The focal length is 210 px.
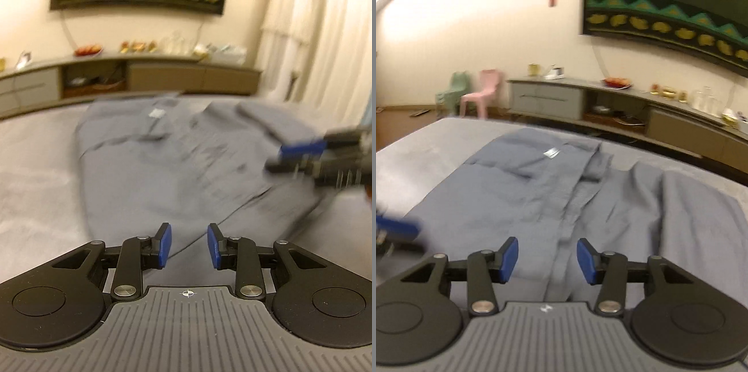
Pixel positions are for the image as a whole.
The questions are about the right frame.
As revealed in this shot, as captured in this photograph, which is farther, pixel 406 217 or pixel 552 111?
pixel 552 111

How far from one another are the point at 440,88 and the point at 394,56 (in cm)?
163.6

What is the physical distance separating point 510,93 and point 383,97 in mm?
3823

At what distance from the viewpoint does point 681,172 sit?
42.6cm

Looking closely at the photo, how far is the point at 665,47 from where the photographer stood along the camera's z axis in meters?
1.288

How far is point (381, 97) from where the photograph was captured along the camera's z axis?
3.147 m

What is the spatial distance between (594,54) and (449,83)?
189.1cm

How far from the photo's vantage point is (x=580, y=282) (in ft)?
0.652

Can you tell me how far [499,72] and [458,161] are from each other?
2.054 meters

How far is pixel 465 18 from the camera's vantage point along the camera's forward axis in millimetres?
1749

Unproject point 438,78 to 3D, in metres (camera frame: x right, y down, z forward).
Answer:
(-1.665, -1.514, 2.342)

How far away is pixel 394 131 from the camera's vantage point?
1.917m

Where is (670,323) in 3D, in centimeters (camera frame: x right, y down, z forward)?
(3.3, 4.0, 4.8)

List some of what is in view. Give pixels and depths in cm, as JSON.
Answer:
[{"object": "long low cabinet", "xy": [631, 114], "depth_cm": 163.7}, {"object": "green chair", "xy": [454, 91], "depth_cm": 210.3}, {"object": "pink chair", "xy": [480, 94], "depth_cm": 197.7}]

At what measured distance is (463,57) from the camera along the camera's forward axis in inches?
81.22

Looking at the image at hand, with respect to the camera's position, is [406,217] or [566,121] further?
[566,121]

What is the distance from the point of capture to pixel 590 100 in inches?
63.07

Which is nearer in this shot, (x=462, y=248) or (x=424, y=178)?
(x=462, y=248)
